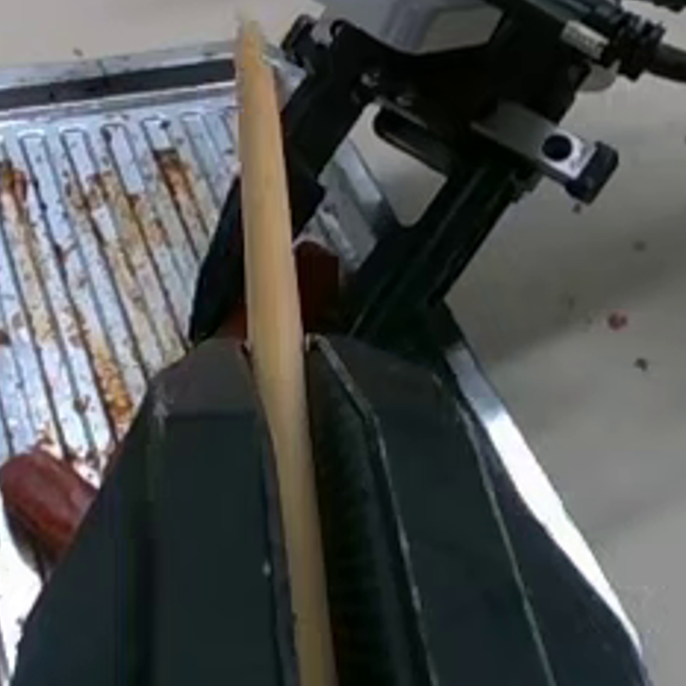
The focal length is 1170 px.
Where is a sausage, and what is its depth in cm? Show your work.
Pixel: (51, 496)
Edge pixels: (15, 529), (71, 473)
Apparent size = √((71 − 15)² + (529 − 473)²) = 79 px
Actual size ≈ 1.7 cm
Distance from the camera = focal length × actual size / apparent size = 1170 × 1.7 / 79 = 25.2 cm
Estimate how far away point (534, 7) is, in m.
0.22
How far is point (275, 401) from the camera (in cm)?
8.9
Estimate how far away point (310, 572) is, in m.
0.08
